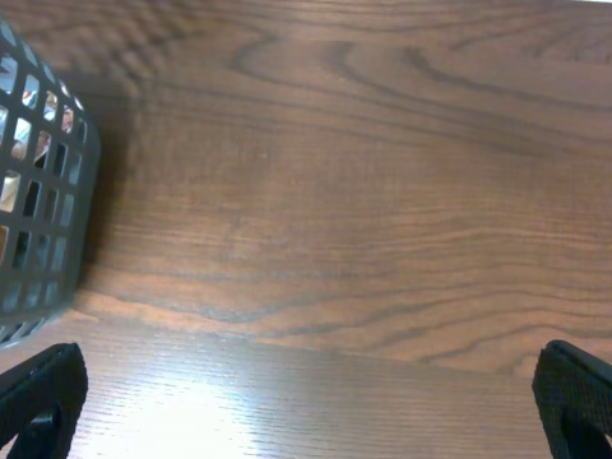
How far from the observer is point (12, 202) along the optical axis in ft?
0.917

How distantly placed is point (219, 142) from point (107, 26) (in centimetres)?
17.5

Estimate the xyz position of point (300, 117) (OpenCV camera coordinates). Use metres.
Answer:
(-0.005, -0.105, 0.390)

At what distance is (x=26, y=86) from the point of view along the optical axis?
0.286 m

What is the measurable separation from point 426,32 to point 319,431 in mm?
378

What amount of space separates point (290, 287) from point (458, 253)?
0.495 feet

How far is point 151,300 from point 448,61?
1.159ft

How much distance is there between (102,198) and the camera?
392mm

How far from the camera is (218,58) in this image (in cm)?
40.6

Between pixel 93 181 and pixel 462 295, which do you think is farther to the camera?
pixel 93 181

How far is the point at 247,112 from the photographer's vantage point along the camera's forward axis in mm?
395

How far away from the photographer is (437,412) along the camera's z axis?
0.342 meters

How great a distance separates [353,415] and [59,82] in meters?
0.360

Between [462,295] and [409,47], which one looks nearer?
[462,295]

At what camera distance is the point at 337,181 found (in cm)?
37.8

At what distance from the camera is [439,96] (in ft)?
1.257

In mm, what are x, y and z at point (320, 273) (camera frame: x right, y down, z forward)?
(13, 39, 366)

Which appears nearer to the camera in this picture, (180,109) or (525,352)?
(525,352)

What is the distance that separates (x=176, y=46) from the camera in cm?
41.1

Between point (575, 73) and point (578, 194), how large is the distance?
11.6cm

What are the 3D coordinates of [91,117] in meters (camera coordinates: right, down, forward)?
(-0.210, -0.109, 0.406)
